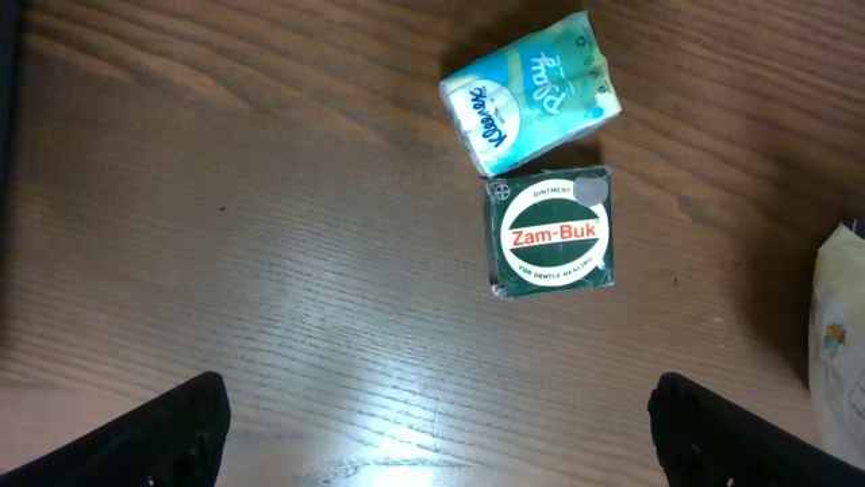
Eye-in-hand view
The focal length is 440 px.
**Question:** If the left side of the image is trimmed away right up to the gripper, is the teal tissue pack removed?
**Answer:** no

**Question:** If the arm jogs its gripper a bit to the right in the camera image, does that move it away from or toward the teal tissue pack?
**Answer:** toward

